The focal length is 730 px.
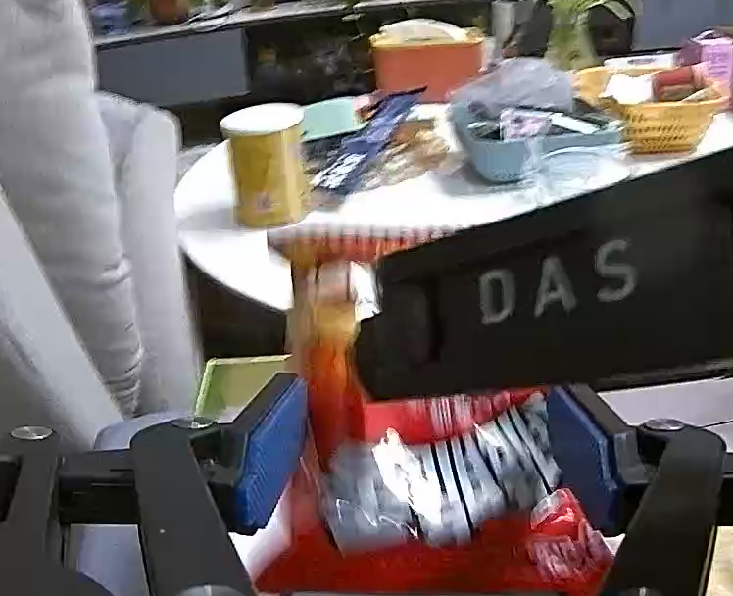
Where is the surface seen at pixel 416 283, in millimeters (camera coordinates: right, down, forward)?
(7, -2, 97)

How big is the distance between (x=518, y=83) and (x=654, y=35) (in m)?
1.72

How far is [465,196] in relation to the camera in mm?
792

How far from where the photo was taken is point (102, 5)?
1963 mm

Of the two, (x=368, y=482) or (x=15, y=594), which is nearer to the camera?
(x=15, y=594)

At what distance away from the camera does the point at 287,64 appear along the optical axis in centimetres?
208.9

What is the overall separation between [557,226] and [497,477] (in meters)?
0.08

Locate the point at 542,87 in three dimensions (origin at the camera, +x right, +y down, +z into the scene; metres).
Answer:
(0.213, -0.254, 0.851)

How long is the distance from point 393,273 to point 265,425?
0.04 m

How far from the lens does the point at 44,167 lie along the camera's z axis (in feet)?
1.16

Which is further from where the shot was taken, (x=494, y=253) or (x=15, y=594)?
(x=494, y=253)

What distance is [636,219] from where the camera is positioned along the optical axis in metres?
0.07

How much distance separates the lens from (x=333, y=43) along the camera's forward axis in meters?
2.09

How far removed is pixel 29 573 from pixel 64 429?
0.33m

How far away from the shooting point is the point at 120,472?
0.319 ft

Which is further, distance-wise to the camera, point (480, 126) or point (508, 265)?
point (480, 126)

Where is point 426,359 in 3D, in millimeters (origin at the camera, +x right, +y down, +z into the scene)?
(8, 8, 98)

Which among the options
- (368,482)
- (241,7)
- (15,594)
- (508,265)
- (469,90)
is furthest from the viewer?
(241,7)

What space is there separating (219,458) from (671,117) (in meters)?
0.85

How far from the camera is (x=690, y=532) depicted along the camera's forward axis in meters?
0.07

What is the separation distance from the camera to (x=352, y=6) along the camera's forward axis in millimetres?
2042

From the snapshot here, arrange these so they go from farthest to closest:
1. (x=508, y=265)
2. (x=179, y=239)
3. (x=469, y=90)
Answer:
(x=469, y=90) > (x=179, y=239) > (x=508, y=265)

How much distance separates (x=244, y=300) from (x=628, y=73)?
2.002ft
